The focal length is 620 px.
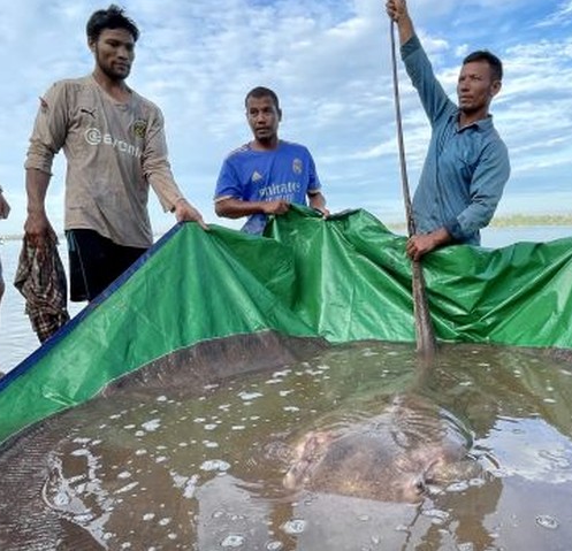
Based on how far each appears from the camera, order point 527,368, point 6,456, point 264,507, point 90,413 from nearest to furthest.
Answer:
point 264,507 < point 6,456 < point 90,413 < point 527,368

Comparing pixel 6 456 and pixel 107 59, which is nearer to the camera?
pixel 6 456

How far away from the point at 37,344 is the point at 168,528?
6.44 meters

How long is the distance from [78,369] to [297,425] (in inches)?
61.4

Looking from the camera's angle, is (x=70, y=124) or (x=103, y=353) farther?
(x=70, y=124)

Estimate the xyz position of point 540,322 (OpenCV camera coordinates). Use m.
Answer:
(1.69, 0.31, 3.97)

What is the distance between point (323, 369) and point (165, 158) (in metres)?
2.15

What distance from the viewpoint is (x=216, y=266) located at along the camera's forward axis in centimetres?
421

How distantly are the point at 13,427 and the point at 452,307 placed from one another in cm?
289

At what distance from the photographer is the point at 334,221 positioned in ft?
16.1

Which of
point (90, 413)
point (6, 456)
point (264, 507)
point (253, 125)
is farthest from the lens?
point (253, 125)

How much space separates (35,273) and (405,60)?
11.1 ft

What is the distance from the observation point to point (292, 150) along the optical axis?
226 inches

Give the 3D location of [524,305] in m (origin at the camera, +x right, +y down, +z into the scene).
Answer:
(1.64, 0.20, 4.12)

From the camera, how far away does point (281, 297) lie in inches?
185

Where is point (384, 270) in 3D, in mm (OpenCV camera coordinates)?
(751, -31, 4665)

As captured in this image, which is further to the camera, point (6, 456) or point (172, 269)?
point (172, 269)

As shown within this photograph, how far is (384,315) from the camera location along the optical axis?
4.53m

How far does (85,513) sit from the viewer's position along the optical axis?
6.34ft

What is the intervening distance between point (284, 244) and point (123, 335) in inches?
63.9

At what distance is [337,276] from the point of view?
4.74 metres

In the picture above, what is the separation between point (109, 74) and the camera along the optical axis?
4.68 m

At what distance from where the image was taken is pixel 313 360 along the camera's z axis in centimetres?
385
